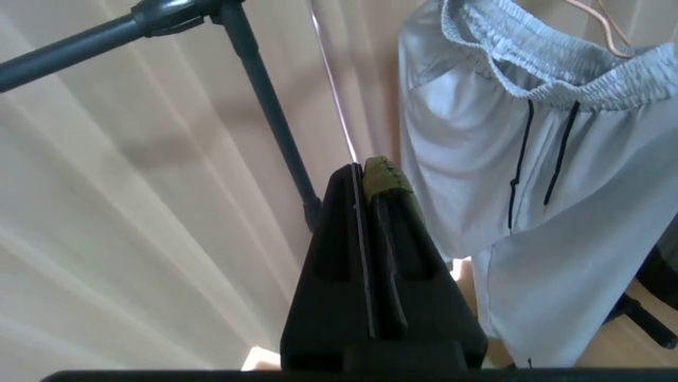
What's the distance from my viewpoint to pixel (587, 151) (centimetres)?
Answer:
Depth: 34 cm.
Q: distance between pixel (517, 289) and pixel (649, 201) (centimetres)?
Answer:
It comes to 31 cm.
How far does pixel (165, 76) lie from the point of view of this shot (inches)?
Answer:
19 in from the camera.
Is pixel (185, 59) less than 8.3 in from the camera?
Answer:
No
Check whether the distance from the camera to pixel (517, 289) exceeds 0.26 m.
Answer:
Yes
